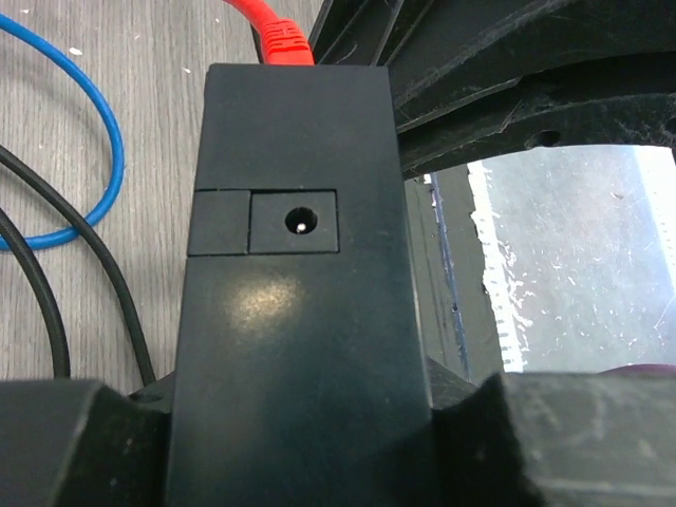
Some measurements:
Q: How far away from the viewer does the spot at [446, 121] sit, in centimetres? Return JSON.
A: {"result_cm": 13.0}
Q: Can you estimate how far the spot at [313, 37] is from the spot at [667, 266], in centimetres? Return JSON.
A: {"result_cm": 62.6}
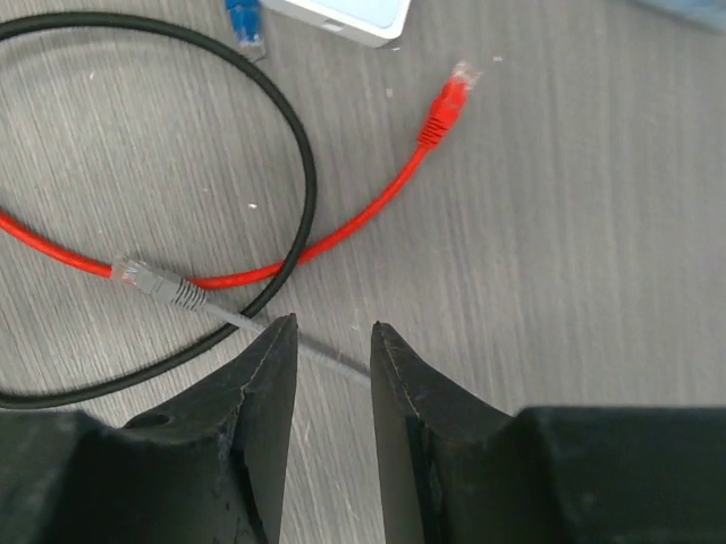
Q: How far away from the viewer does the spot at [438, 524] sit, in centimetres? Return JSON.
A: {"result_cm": 6.2}
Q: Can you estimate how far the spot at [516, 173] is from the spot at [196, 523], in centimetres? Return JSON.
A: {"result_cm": 26.5}
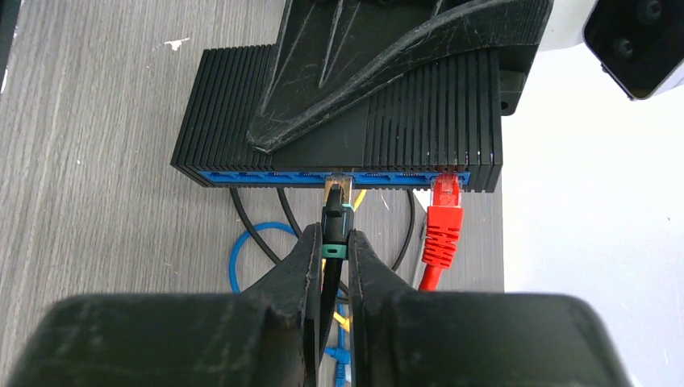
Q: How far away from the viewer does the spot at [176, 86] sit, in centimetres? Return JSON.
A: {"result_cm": 30.4}
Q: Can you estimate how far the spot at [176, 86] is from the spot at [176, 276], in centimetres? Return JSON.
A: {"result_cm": 16.4}
